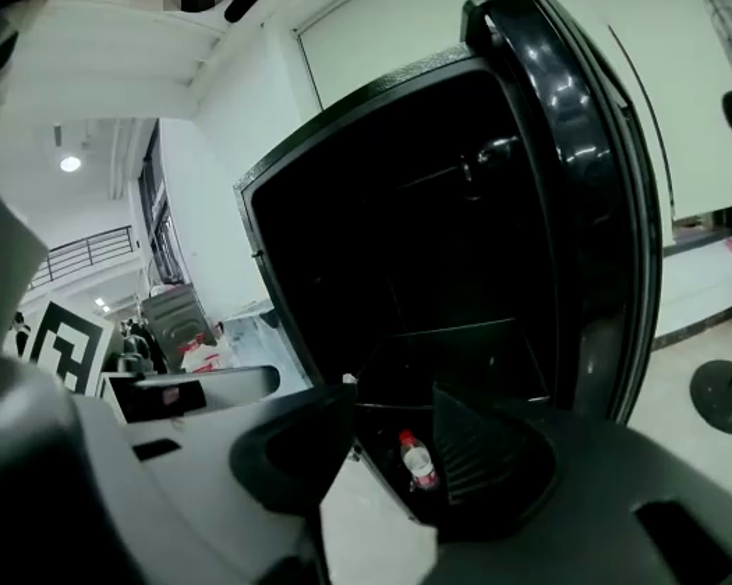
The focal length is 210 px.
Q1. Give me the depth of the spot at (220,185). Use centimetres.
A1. Depth: 136 cm.

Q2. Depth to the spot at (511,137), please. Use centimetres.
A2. The depth is 13 cm.

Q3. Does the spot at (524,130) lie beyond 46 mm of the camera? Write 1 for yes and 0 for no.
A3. 1

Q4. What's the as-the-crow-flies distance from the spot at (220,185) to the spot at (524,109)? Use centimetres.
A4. About 190 cm, straight-line.

